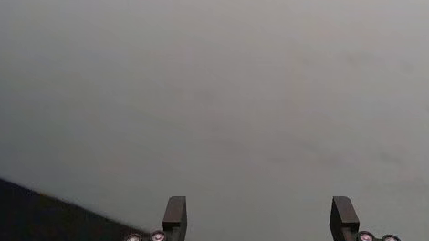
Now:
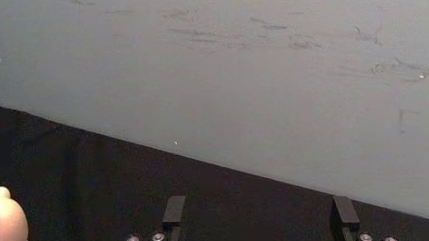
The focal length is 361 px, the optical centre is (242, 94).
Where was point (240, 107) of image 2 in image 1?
[273, 214]
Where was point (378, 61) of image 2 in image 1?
[402, 181]
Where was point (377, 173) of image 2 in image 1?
out of view
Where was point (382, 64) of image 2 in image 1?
[407, 183]
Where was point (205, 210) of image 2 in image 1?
out of view
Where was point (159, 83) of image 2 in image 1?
[199, 187]
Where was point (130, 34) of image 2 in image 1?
[176, 142]
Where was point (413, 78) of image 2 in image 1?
out of view
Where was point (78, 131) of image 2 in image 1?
[123, 227]
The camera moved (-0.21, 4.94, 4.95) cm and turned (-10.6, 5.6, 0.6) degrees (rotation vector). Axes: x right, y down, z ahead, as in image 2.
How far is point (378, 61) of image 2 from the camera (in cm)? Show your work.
Same point in image 1: (402, 181)
Lens distortion: small
Corrected for the turn = (402, 181) rotated by (10.6, -5.6, -0.6) degrees = (358, 109)
Shift in y = 109 - 61 = 48 px
Pixels from centre = 109 - 94 = 15 px
Depth = (focal length * move down - pixels from centre * move ahead) / shift = (361 * 4.94 - 15 * 4.95) / 48 = (1783.34 - 74.25) / 48 = 1709.09 / 48 = 35.6 cm
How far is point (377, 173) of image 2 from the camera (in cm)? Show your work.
Same point in image 1: out of view, so can't triangulate
Depth ~ 39.1 cm
